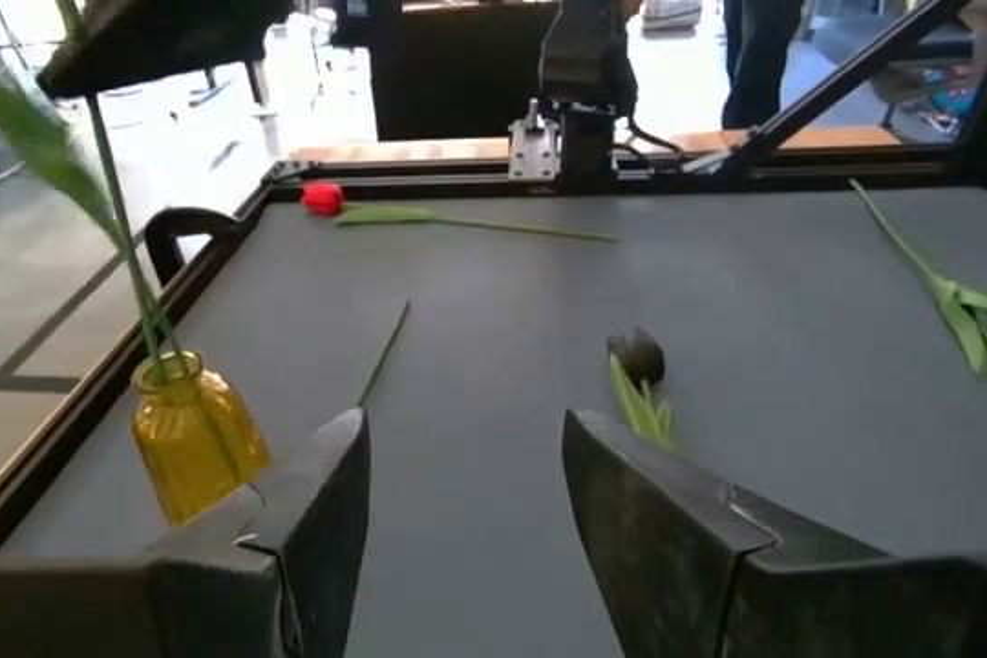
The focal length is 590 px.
What left-right shift would put the TCP in line with the yellow vase?
1. 11.7cm to the right 2. 11.7cm to the left
2
How far is it, along the gripper's heading, from the fingertips to the yellow vase?
1. 24.0cm 2. 54.2cm 3. 36.0cm 4. 16.0cm
4
